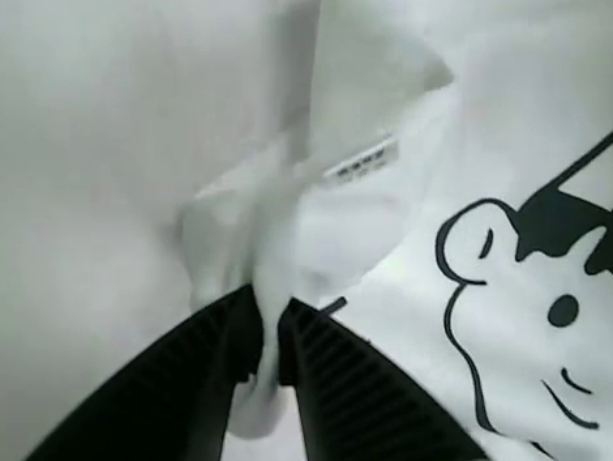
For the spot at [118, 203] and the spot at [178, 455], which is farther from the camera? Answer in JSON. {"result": "spot at [118, 203]"}
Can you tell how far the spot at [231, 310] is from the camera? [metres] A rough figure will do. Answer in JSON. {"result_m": 0.12}
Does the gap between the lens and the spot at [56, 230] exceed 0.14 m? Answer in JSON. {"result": true}
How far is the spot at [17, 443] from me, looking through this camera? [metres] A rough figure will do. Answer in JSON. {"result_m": 0.22}
